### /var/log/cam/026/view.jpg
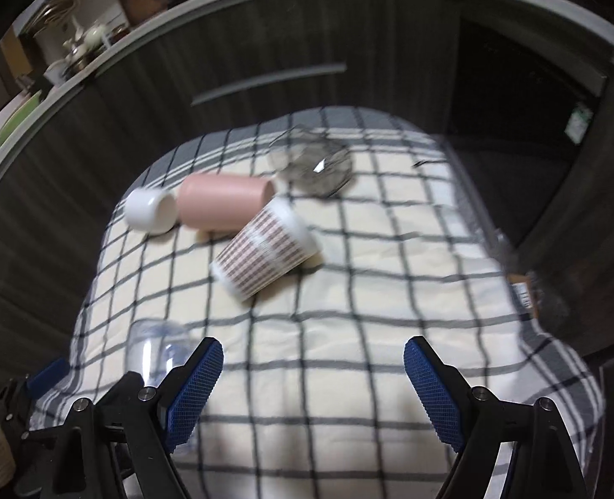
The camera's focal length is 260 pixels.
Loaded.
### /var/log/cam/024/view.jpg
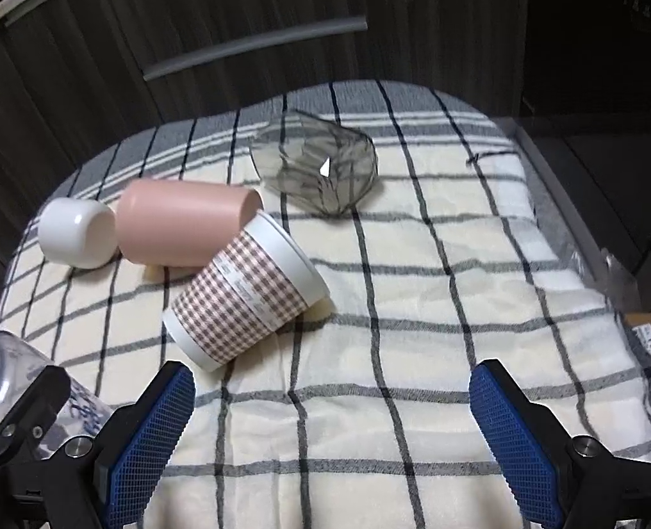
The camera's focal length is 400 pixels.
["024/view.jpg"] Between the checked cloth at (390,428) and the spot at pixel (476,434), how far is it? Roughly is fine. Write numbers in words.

five centimetres

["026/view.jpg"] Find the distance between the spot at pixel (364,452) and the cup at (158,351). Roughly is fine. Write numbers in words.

twenty-four centimetres

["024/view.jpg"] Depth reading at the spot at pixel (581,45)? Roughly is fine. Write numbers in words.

fifty-six centimetres

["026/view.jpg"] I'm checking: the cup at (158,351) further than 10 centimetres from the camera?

yes

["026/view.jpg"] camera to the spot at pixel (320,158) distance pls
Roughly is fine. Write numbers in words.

twenty-eight centimetres

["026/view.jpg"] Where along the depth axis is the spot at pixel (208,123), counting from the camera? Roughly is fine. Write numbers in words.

ninety-two centimetres

